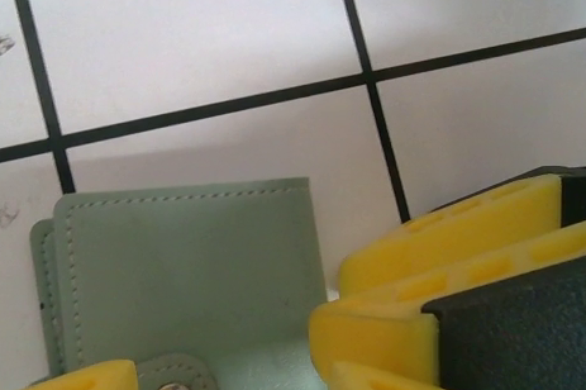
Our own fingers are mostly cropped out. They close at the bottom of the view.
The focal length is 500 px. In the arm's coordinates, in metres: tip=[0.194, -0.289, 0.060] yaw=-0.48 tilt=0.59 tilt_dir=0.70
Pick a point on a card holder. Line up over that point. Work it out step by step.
Card holder: pixel (185, 262)
Where the gripper would land: (199, 346)
Gap right in the image ≈ -0.004 m
Gap up in the image ≈ 0.021 m
Image right, in the arm's axes = (cos(yaw), sin(yaw)) = (cos(-0.48), sin(-0.48)) = (0.887, -0.462)
Image up, in the arm's axes = (-sin(yaw), cos(yaw)) = (0.462, 0.887)
Move = gap right × image right + gap up × image up = -0.004 × (0.887, -0.462) + 0.021 × (0.462, 0.887) = (0.006, 0.020) m
Goal = tip + move = (0.194, -0.289) + (0.006, 0.020) = (0.200, -0.269) m
Length of the move = √(0.006² + 0.020²) = 0.021 m
Lined up already (within 0.02 m)? 0.021 ≥ 0.02, so no
